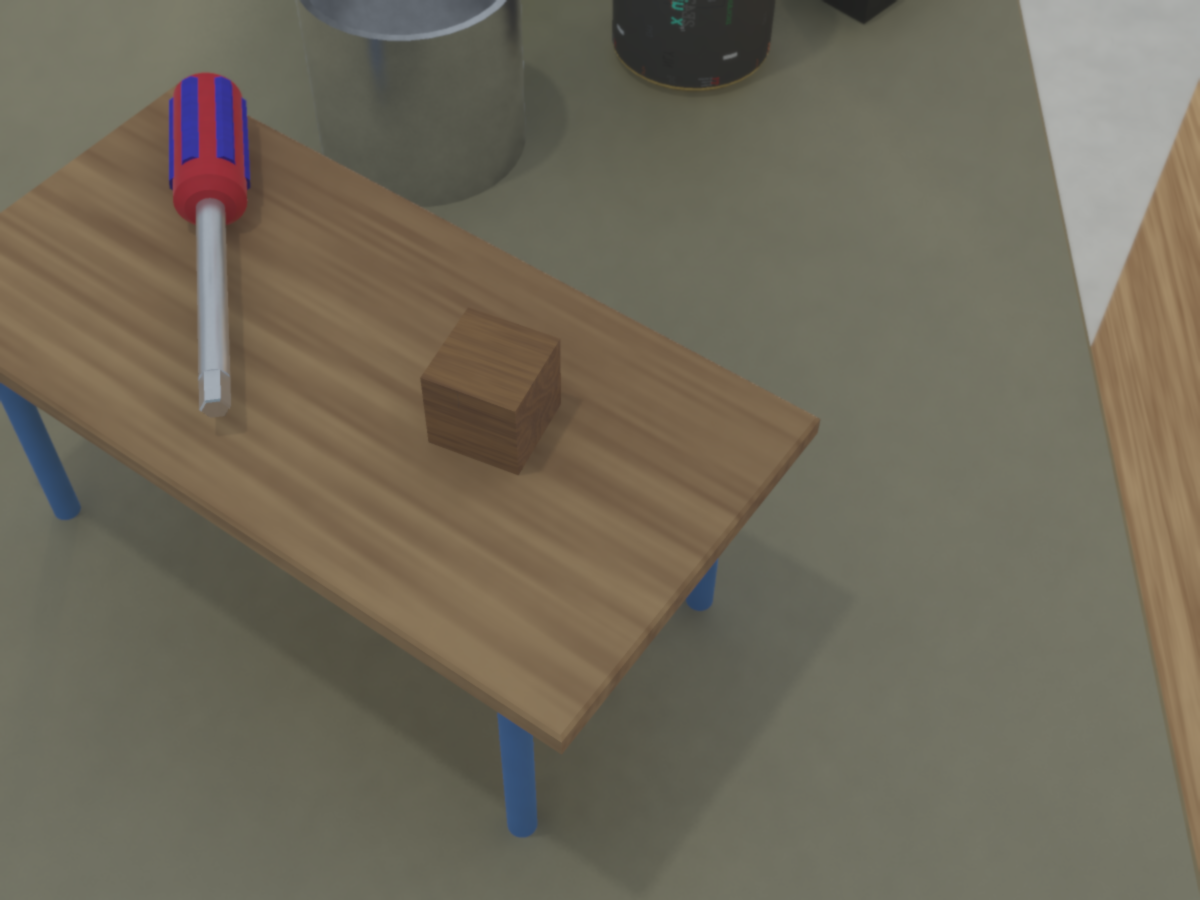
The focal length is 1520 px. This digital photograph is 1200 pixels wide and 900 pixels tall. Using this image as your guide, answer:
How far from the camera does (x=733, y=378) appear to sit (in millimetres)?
403

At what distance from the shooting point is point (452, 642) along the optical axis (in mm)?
353

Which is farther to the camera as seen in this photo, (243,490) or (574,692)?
(243,490)

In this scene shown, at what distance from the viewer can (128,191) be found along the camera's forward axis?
1.454 feet

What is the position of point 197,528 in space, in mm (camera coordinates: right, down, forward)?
(-129, 25, 488)

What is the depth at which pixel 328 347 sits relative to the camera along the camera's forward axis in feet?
1.337

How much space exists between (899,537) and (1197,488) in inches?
37.16

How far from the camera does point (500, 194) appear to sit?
583 mm

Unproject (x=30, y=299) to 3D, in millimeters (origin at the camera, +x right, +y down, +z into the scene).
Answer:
(-156, -41, 417)

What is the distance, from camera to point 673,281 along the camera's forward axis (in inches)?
21.90

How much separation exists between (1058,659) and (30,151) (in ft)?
1.395

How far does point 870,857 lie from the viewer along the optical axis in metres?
0.423

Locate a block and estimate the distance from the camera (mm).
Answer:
[492, 390], 366 mm

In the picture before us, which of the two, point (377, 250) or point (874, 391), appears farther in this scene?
point (874, 391)

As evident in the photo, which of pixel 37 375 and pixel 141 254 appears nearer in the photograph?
pixel 37 375

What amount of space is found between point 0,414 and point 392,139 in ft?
0.547

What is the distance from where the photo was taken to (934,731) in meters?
0.447

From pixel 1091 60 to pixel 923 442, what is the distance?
1.653m
